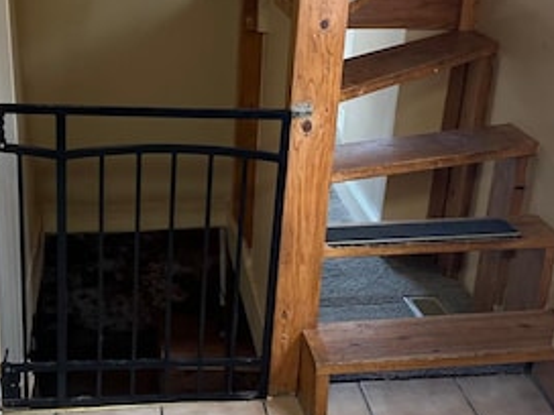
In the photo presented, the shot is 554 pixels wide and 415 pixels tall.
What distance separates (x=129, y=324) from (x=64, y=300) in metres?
1.38

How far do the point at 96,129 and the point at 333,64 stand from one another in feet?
6.49

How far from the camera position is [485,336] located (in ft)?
7.54

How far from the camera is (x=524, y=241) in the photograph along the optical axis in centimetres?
242

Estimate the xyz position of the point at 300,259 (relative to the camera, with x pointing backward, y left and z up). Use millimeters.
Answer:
(-2259, -63, -142)

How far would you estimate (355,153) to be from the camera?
2.52 metres

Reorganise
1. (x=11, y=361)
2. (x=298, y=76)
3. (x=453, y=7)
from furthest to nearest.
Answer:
(x=453, y=7)
(x=11, y=361)
(x=298, y=76)

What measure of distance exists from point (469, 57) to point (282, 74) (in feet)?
2.09

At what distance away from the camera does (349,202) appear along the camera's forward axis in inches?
154

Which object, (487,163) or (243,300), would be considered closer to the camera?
(487,163)

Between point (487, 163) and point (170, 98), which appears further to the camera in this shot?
point (170, 98)

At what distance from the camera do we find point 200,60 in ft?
12.2

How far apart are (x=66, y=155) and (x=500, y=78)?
60.5 inches

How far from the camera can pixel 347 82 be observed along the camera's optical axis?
256 cm

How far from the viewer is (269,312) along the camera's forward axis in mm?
2304

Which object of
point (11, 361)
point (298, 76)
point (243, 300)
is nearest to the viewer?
point (298, 76)

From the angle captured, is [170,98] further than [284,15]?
Yes

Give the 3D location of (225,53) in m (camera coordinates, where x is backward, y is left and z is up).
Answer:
(-3.71, 0.24, 0.70)

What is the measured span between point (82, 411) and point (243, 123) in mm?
1773

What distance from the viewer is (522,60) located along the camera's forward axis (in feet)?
8.71

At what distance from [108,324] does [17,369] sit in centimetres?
127

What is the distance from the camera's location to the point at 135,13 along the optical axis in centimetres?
355

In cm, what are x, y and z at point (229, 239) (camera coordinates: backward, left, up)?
(-394, 23, -15)
